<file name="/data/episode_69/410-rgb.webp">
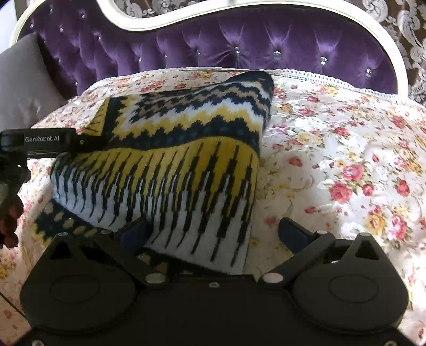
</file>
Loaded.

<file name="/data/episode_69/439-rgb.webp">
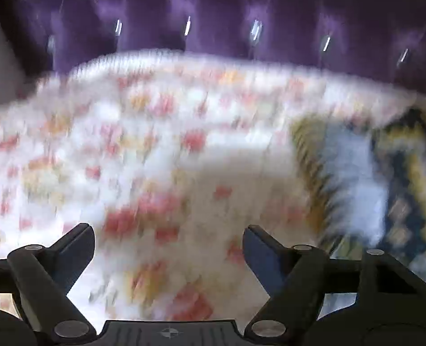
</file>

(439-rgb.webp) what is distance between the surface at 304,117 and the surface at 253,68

10.7 centimetres

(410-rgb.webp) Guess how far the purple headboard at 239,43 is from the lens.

33.9 centimetres

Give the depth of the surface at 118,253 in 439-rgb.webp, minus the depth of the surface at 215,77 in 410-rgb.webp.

-16.0 centimetres

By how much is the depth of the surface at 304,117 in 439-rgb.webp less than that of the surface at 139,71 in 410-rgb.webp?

16.9 centimetres

